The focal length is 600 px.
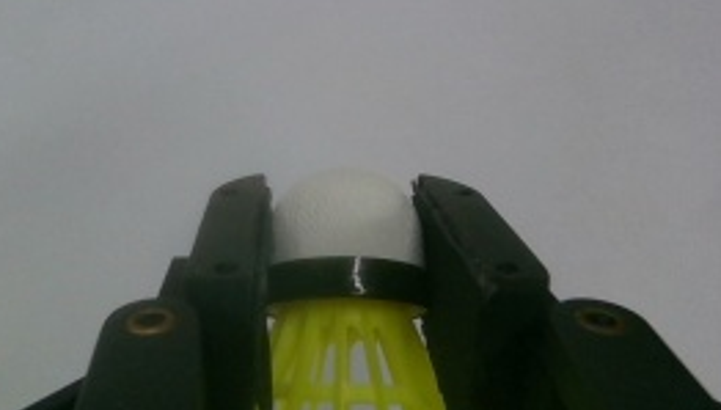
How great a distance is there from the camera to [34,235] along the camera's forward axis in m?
0.179

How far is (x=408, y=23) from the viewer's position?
27.5 cm

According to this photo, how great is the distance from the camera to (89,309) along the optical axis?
0.589 feet

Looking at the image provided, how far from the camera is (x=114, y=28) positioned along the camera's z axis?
0.701ft

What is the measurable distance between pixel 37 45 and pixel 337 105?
0.381 feet

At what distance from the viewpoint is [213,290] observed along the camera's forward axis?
0.073 metres

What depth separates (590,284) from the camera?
0.265 metres

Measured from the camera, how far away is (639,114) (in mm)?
316

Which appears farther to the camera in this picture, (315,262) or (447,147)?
(447,147)

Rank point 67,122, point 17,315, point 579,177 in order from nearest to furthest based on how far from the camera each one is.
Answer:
point 17,315 → point 67,122 → point 579,177

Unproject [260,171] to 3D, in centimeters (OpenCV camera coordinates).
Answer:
(-3.8, -1.2, 22.0)

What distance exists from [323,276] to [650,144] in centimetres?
27.2

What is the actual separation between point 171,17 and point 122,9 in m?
0.019

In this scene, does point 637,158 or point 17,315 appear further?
point 637,158

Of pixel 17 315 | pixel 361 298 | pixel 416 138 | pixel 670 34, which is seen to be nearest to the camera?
pixel 361 298

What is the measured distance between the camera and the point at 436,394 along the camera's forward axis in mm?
85

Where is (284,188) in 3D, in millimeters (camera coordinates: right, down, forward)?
(-29, -6, 222)

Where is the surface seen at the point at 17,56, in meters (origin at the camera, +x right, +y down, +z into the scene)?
(-0.121, -0.053, 0.195)

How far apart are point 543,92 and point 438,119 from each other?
0.064 metres

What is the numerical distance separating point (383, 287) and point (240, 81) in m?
0.166

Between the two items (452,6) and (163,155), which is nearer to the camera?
(163,155)

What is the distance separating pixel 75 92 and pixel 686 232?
10.88 inches

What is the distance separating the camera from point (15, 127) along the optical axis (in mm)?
187
